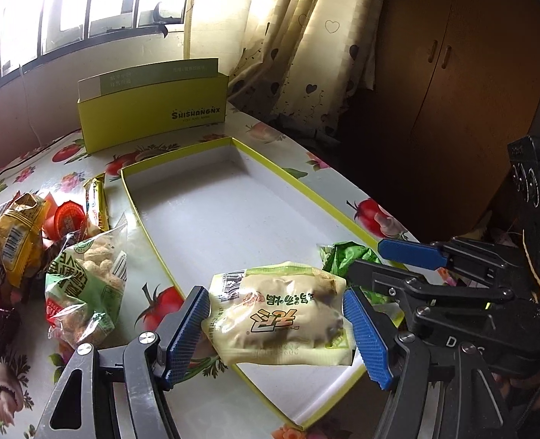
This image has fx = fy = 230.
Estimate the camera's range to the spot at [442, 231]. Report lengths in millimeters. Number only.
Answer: 732
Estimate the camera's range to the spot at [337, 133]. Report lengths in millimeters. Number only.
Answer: 973
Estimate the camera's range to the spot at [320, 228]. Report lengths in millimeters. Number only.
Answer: 237
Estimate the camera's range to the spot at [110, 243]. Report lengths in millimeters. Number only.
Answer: 121
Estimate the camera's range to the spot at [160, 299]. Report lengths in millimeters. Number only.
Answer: 160
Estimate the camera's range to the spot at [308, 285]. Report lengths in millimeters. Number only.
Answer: 109
